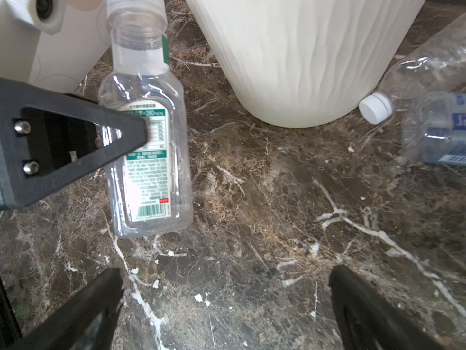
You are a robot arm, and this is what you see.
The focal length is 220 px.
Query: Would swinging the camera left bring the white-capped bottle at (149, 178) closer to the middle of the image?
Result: Yes.
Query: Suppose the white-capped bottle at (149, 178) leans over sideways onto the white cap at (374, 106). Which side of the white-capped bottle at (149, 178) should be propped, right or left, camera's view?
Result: Right.
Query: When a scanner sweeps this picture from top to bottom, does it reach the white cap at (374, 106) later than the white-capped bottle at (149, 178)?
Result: No.
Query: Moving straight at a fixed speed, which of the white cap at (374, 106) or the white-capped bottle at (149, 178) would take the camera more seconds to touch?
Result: The white cap.
